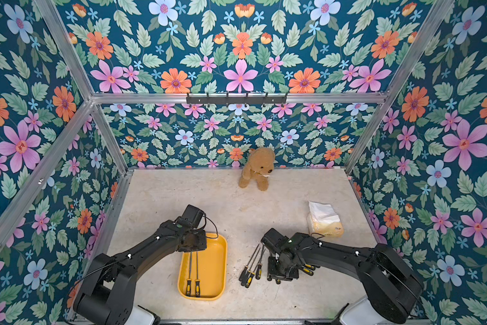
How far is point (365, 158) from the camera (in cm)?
113.2
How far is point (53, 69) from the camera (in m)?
0.781
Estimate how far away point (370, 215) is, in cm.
109.4
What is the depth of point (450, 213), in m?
0.717
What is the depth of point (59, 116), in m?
0.809
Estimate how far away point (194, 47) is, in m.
0.816
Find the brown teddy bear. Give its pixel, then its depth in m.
(259, 166), 1.018 m
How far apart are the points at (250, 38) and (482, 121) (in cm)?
70.2
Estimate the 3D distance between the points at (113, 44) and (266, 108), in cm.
61.7
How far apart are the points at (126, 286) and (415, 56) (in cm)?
113.1
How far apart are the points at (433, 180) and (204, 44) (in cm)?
89.2
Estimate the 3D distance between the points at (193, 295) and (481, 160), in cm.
93.8
